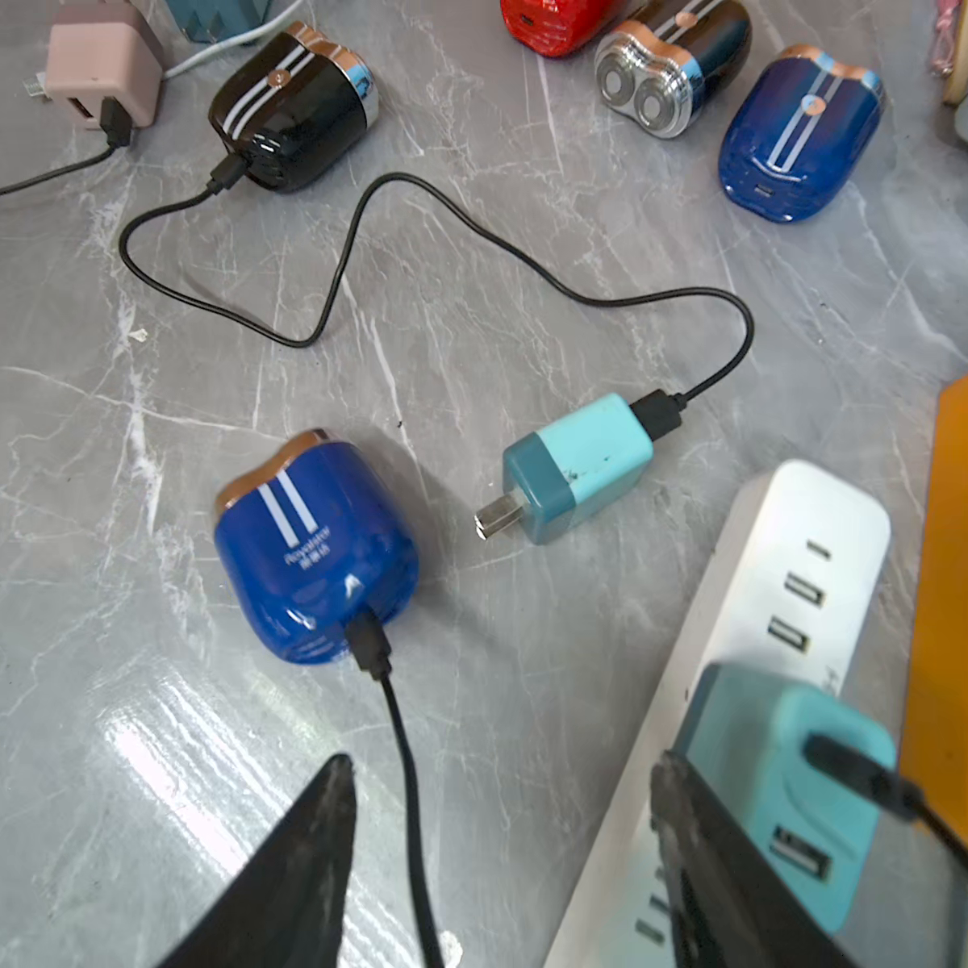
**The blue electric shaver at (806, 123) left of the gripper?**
No.

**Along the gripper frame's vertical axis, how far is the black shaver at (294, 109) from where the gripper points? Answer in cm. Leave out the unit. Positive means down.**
-11.5

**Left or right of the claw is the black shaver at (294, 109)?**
left

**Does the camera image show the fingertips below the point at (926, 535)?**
Yes.

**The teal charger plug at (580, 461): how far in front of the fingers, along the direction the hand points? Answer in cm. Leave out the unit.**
9.3

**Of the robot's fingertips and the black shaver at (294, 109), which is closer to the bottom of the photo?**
The robot's fingertips.

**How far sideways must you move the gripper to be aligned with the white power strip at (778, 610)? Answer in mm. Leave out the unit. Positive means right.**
80

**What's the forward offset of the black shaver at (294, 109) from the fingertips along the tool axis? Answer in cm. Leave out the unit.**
21.6

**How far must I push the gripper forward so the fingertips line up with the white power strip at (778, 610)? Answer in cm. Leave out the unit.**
6.6

